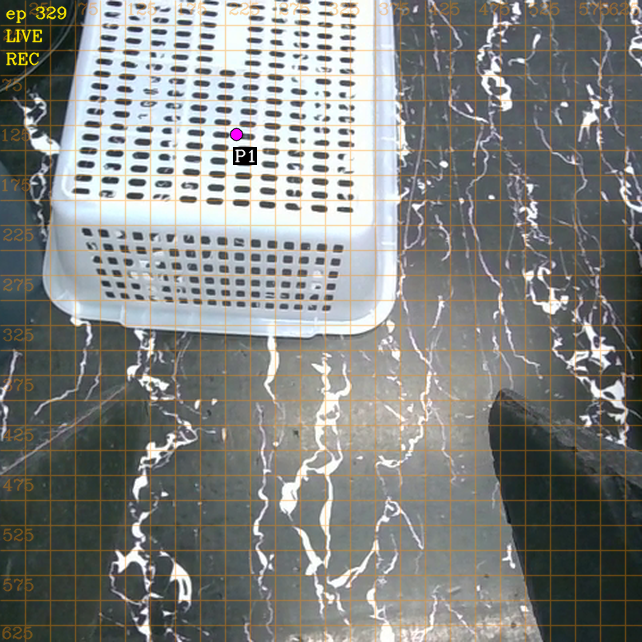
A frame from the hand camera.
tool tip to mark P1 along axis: 243 mm
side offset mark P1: left by 54 mm
